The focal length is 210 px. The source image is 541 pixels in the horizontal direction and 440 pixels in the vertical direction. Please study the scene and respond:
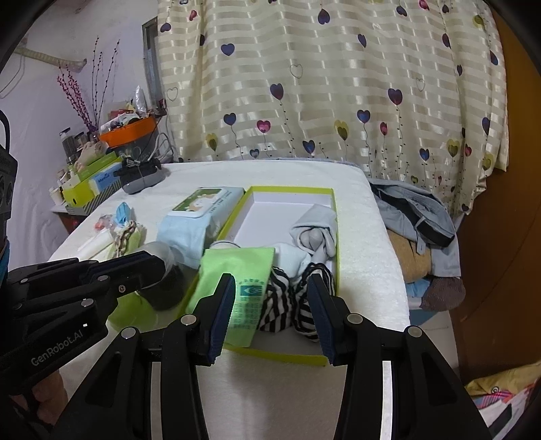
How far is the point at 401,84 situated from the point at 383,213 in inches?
18.64

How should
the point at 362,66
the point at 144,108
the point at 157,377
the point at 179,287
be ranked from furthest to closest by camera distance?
1. the point at 144,108
2. the point at 362,66
3. the point at 179,287
4. the point at 157,377

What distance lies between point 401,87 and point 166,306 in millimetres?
872

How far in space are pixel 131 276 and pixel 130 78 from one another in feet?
3.726

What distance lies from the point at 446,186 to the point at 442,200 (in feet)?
0.219

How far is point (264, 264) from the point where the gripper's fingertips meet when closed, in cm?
5.4

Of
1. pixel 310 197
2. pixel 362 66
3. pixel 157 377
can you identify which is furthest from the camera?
pixel 362 66

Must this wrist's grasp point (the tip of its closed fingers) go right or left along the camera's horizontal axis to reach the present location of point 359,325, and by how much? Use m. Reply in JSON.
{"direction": "right", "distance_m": 0.035}

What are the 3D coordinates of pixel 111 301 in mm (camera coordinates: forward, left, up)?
(83, 85, -40)

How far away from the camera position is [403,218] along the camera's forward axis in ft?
1.730

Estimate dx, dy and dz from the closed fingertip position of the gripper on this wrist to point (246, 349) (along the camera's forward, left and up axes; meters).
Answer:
(0.033, 0.021, -0.072)

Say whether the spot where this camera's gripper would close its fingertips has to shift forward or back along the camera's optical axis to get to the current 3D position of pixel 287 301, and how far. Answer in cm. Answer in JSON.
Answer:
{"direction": "forward", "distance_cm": 5.9}

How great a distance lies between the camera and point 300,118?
61.4 centimetres

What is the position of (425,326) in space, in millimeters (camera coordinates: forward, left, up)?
(688, -731, -465)

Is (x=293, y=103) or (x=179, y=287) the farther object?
(x=293, y=103)

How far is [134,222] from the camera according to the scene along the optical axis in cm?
33.9

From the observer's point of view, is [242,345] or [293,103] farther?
[293,103]

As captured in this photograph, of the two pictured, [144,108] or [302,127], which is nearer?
[302,127]

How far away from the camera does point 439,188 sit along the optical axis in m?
0.639

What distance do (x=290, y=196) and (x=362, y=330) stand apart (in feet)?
1.051

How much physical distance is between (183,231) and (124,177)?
43.5 centimetres

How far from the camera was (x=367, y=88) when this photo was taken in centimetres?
50.8

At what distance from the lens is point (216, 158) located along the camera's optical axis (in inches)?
29.56

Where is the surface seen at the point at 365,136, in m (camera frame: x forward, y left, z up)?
(0.616, -0.330, 0.310)

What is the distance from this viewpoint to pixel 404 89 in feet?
1.615

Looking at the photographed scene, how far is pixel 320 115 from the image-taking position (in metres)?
0.621

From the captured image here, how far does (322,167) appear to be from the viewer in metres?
0.509
